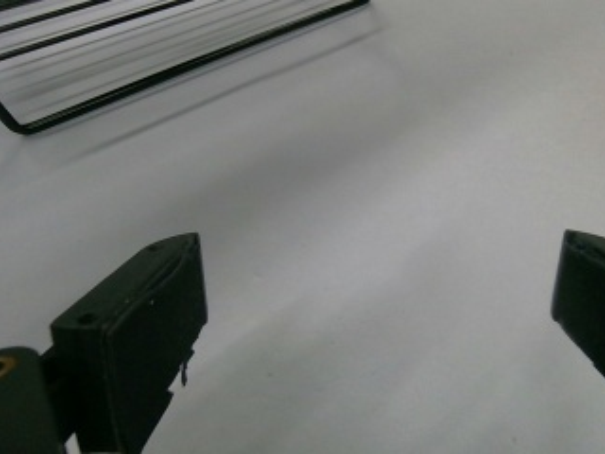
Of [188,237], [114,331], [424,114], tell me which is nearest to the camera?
[114,331]

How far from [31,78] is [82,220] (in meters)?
0.10

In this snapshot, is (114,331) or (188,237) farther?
(188,237)

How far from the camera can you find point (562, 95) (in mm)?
194

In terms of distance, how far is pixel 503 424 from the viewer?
0.372 ft

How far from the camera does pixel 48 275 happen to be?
0.480 feet

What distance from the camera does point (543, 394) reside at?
4.63 inches

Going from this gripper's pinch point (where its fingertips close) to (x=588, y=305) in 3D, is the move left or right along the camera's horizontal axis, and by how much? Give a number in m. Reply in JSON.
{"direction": "right", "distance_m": 0.038}

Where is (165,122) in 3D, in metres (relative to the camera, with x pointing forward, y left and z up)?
(0.188, 0.061, 0.047)

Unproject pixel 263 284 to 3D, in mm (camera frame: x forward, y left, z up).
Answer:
(142, 13, -20)

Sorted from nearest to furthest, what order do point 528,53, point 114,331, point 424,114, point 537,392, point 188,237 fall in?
point 114,331 < point 188,237 < point 537,392 < point 424,114 < point 528,53

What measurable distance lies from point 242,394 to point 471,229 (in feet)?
0.33

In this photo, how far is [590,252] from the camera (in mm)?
76

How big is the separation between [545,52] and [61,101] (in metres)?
0.25

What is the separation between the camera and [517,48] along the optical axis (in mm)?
217

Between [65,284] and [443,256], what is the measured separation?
0.13 metres

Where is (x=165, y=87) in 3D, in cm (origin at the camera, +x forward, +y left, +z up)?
(20.1, 6.5, 6.6)

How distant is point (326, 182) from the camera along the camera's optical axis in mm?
166

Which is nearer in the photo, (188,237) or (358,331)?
(188,237)

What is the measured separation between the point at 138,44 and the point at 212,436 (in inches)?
7.72

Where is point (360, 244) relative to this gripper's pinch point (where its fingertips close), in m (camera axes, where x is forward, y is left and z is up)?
(0.037, -0.002, 0.001)

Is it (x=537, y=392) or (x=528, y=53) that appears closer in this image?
(x=537, y=392)

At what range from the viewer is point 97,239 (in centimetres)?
15.4

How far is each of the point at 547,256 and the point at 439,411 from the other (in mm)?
71

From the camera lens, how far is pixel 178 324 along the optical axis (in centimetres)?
8.2

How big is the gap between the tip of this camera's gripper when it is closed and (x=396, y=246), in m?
0.04

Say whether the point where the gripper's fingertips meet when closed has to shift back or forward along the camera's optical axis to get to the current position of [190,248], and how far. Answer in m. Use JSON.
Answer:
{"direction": "back", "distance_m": 0.024}
